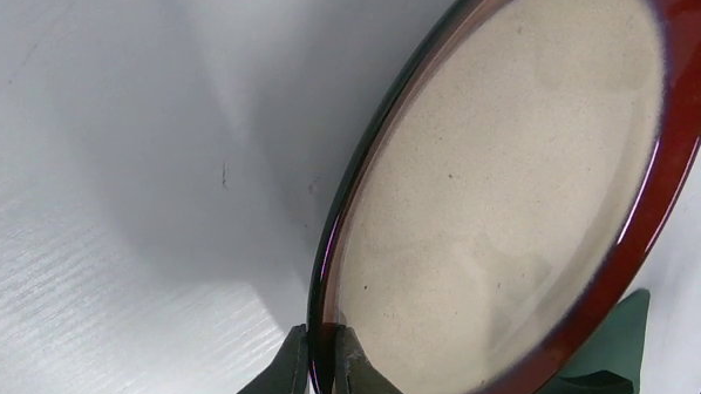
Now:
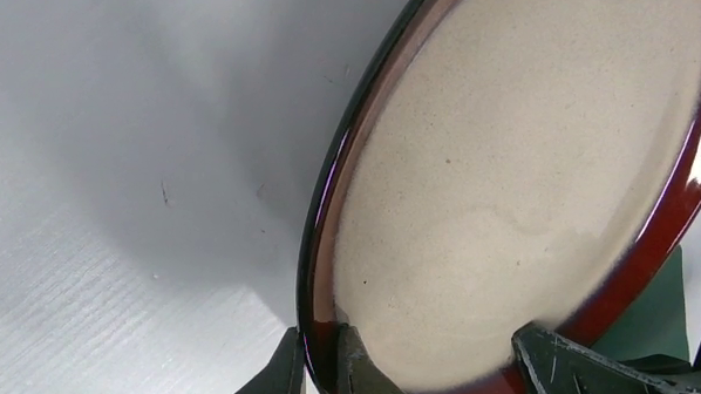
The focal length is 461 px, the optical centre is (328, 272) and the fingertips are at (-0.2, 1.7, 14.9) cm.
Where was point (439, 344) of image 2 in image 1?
[423, 359]
